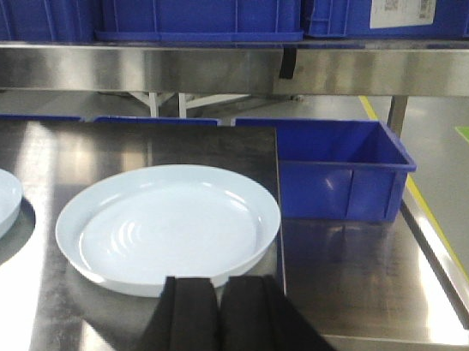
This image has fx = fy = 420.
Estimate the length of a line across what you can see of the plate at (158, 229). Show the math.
Physical size ≈ 17.5 cm
Endpoints: (58, 246), (278, 211)
Size in pixels = √((278 - 58)² + (246 - 211)²) = 223 px
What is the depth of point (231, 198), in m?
0.407
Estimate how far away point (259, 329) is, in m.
0.094
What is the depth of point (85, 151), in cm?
52.6
